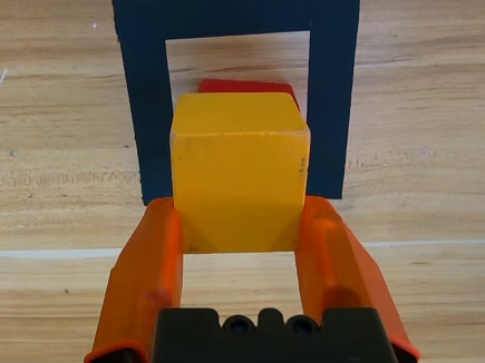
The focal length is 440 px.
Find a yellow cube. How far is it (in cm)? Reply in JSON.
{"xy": [238, 174], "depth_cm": 12.8}
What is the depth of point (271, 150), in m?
0.125
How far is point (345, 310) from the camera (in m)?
0.083
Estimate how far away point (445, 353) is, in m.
0.273
